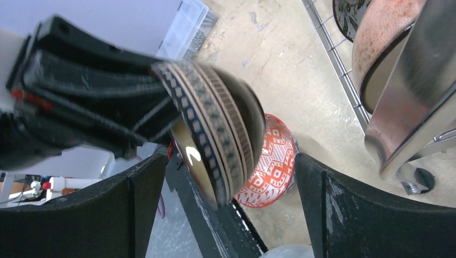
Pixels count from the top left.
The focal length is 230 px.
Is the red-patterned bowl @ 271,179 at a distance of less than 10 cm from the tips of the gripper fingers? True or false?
False.
